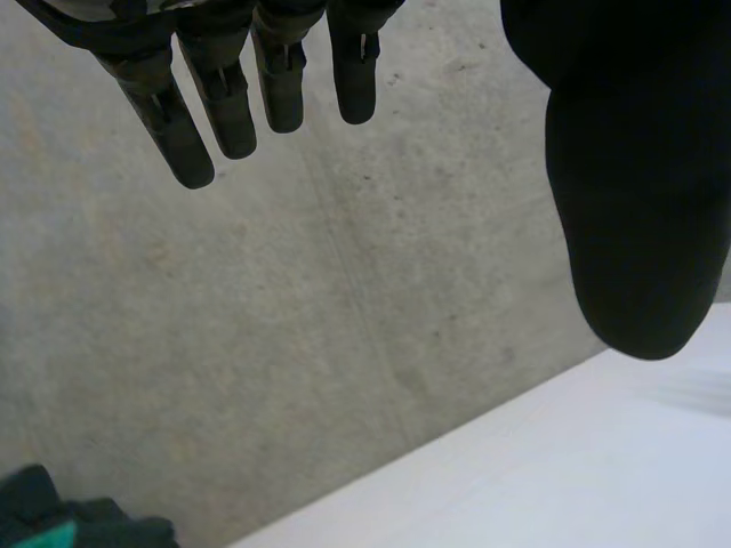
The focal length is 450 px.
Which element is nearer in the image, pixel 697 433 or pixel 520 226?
pixel 697 433

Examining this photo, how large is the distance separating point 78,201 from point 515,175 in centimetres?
68.1

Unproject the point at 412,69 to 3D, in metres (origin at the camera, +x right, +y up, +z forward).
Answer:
(0.077, 0.350, 0.748)

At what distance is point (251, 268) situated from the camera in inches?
25.42

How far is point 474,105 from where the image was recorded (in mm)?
778

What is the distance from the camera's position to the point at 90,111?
0.60m

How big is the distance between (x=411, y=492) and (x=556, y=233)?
0.52 meters

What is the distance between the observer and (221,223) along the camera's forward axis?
0.64m

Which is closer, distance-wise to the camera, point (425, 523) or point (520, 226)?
point (425, 523)

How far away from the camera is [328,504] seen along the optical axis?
624 mm

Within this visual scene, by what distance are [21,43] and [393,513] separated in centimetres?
76.2

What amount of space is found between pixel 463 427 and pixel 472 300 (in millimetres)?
205

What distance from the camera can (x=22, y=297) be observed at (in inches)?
22.03

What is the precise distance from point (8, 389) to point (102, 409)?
0.355ft

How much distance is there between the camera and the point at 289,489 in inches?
25.09

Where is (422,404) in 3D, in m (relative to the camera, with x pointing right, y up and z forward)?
(0.087, -0.200, 0.707)

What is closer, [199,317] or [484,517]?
[484,517]

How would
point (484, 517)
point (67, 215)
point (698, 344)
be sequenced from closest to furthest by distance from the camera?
point (484, 517)
point (67, 215)
point (698, 344)

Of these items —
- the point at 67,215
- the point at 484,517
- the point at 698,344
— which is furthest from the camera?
the point at 698,344

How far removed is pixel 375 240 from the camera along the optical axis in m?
0.70

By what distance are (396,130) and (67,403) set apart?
610 millimetres

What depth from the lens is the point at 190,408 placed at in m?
0.61

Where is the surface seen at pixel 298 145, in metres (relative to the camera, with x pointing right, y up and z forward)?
(-0.103, 0.201, 0.680)
